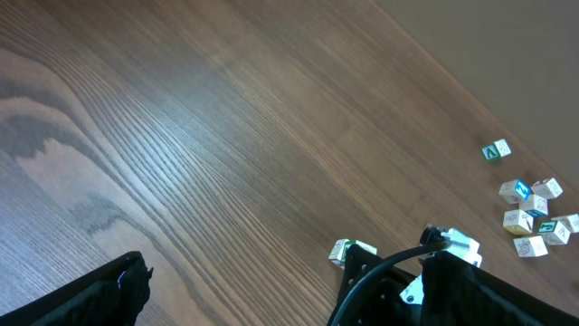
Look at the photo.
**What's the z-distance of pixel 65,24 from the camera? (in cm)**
about 40.1 cm

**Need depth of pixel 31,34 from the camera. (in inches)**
about 15.1 in

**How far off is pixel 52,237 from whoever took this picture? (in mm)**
about 320 mm

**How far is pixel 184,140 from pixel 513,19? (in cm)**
about 56.4 cm

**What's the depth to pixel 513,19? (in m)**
about 0.484 m

